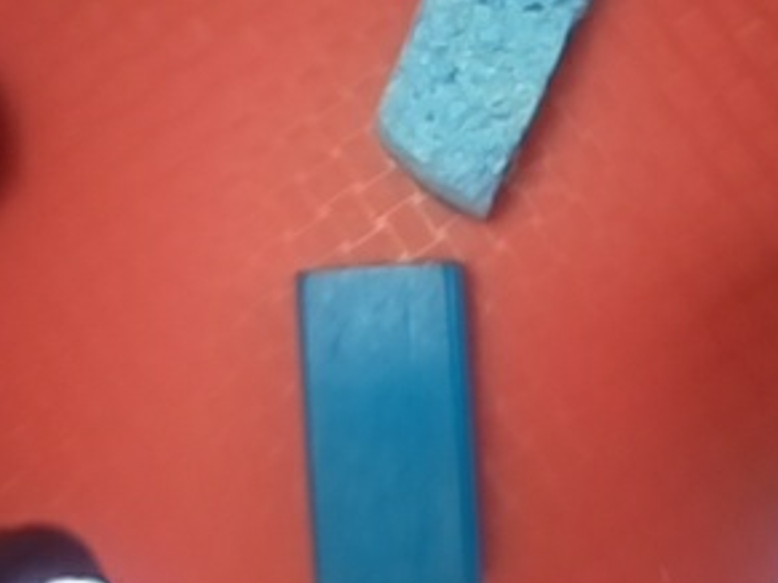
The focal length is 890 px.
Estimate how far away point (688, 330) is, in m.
0.167
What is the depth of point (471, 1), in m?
0.151
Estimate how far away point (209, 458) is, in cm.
17.6
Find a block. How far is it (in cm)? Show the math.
Pixel: (391, 437)
Endpoints: (305, 444), (473, 435)
Apparent size = √((473 - 305)² + (444 - 435)²) = 168 px
Physical size ≈ 3.1 cm
Distance from the camera = focal length × physical size / apparent size = 890 × 3.1 / 168 = 16.4 cm
